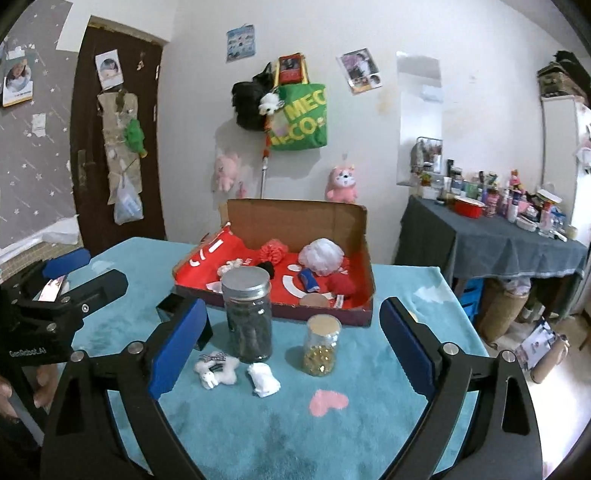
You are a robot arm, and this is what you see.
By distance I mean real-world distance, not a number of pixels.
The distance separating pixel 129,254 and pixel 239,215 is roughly 15 in.
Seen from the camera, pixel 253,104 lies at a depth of 43 in.
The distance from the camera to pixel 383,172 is 51 in.
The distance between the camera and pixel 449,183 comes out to 42 in.
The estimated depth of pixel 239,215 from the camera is 24 in.
